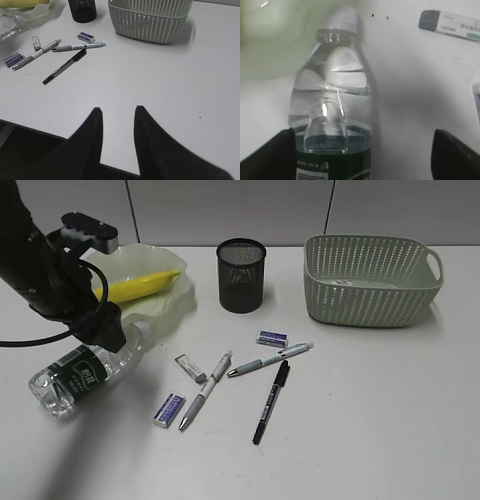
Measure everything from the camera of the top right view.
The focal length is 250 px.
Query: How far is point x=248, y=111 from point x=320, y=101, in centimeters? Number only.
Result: 8.3
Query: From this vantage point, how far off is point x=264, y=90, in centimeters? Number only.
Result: 20.5
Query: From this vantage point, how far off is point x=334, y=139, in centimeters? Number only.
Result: 15.5
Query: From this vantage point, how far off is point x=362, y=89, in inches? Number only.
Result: 6.6
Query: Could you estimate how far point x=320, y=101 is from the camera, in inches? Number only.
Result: 6.2
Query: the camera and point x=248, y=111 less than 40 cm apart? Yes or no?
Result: yes
